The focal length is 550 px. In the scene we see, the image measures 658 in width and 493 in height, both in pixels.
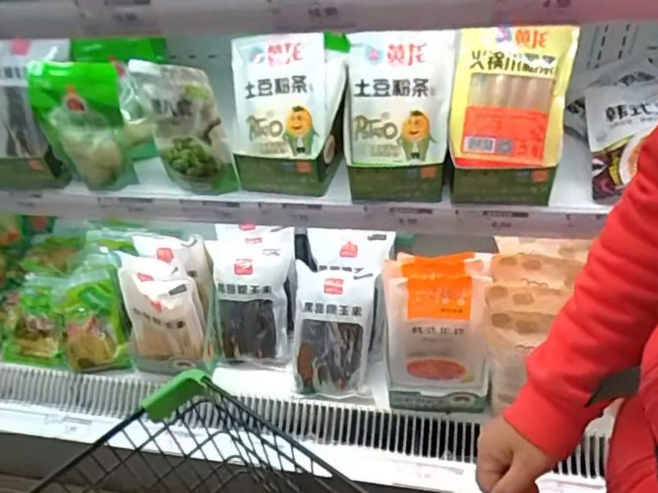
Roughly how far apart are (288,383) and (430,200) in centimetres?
46.2

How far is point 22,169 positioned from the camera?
2.934 feet

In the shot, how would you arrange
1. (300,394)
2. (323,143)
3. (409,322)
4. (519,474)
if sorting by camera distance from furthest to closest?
1. (300,394)
2. (409,322)
3. (323,143)
4. (519,474)

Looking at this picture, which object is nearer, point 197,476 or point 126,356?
point 197,476

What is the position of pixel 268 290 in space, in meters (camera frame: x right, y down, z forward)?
(-0.113, 0.083, 1.029)

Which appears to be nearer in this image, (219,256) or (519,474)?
(519,474)

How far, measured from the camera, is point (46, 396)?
1047mm

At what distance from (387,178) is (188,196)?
31.6cm

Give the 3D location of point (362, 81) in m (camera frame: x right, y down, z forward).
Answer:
(0.047, -0.233, 0.785)

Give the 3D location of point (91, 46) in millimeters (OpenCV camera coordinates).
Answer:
(-381, -321, 895)

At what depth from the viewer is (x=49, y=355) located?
1102 millimetres

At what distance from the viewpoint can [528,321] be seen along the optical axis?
79.8 cm

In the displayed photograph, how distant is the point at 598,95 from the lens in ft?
2.75

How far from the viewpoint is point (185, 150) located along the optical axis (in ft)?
2.77

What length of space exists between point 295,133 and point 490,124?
283mm

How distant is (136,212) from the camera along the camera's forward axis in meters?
0.91

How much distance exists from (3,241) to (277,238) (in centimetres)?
77.6

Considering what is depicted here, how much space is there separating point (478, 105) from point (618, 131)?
0.21 m

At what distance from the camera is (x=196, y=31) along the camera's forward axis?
2.451 ft

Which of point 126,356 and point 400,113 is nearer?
point 400,113

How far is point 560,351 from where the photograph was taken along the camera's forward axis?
46.4 cm

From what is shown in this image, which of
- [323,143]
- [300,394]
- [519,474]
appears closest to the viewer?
[519,474]

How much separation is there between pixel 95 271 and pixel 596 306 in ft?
3.13
